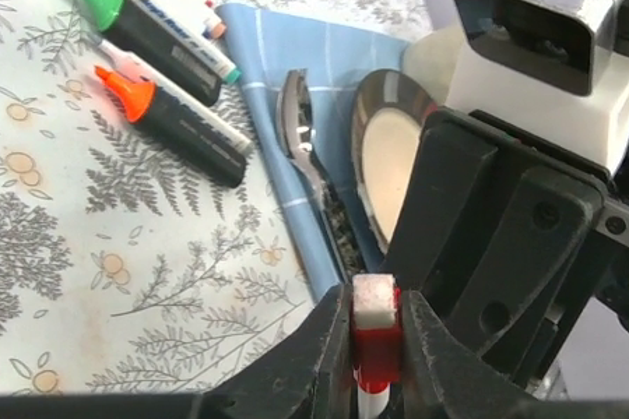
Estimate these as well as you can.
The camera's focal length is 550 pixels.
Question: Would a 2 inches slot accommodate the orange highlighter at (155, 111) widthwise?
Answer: Yes

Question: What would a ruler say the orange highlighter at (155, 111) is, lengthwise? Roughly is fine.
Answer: Roughly 4 inches

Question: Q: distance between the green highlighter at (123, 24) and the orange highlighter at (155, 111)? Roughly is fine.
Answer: Roughly 2 inches

